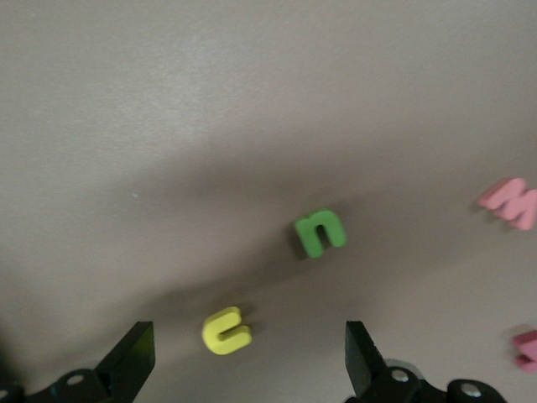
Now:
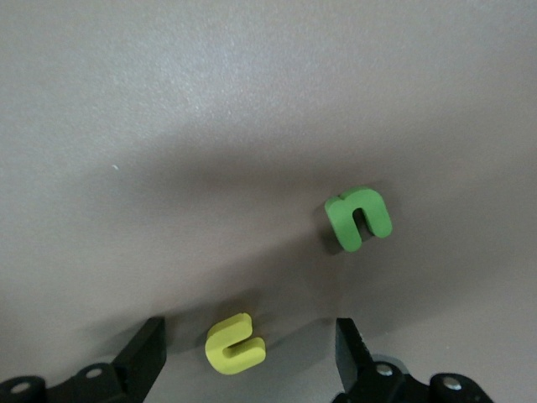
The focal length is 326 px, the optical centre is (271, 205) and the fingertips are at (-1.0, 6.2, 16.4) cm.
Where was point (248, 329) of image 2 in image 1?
[237, 318]
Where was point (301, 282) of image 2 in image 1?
[278, 281]
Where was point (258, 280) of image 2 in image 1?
[244, 279]
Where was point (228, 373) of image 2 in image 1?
[221, 353]
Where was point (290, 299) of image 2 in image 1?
[270, 294]
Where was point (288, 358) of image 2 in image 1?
[270, 342]
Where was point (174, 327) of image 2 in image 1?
[174, 313]
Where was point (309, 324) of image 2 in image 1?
[285, 314]
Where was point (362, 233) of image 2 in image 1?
[324, 244]
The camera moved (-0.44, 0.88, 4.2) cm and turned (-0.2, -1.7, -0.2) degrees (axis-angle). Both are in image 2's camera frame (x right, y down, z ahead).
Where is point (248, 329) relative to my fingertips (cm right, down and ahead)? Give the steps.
Match in image 1: (237, 318)
Lens distortion: small
With the camera's turn undone = (237, 318) rotated by (0.2, 1.7, 0.2) degrees = (246, 316)
Disparity in y = 316 − 329 = -13 px
Pixels from centre = 316 − 205 = 111 px
Depth = (focal length × move down − pixels from centre × move ahead) / disparity = (326 × 0.88 − 111 × 4.2) / (-13) = (286.88 − 466.2) / (-13) = -179.32 / (-13) = 13.8 cm
Right of the camera = (x − centre x) × depth / focal length = (248 − 271) × 13.8 / 326 = -1.0 cm
Down from the camera = (y − centre y) × depth / focal length = (329 − 205) × 13.8 / 326 = 5.2 cm
From the fingertips = (right, down, depth) − fingertips = (-1.0, 5.2, 13.8) − (-1.0, 6.2, 16.4) = (0.0, -1.0, -2.6) cm
Would the fingertips close on that exact spot? maybe
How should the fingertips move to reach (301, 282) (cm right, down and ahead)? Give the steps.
Match in image 1: (278, 281)
Lens distortion: small
With the camera's turn undone = (278, 281) rotated by (0.2, 1.7, 0.2) degrees = (287, 280)
Disparity in x = 287 − 301 = -14 px
Pixels from centre = 287 − 271 = 16 px
Depth = (focal length × move right − pixels from centre × move ahead) / disparity = (326 × (-0.44) − 16 × 4.2) / (-14) = (-143.44 − 67.2) / (-14) = -210.64 / (-14) = 15.0 cm
Right of the camera = (x − centre x) × depth / focal length = (301 − 271) × 15.0 / 326 = 1.4 cm
Down from the camera = (y − centre y) × depth / focal length = (282 − 205) × 15.0 / 326 = 3.5 cm
From the fingertips = (right, down, depth) − fingertips = (1.4, 3.5, 15.0) − (-1.0, 6.2, 16.4) = (2.4, -2.7, -1.4) cm
Would the fingertips close on that exact spot? no
